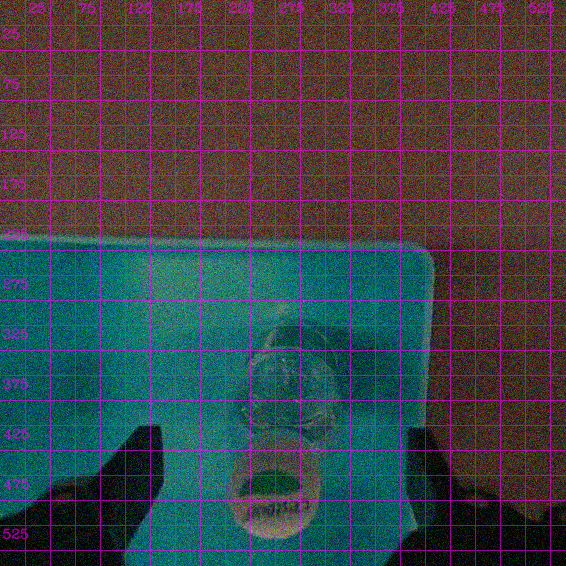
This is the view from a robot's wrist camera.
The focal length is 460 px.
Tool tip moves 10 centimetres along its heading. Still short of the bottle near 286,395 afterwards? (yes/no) no
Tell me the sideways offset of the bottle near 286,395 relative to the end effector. left 0.4 centimetres
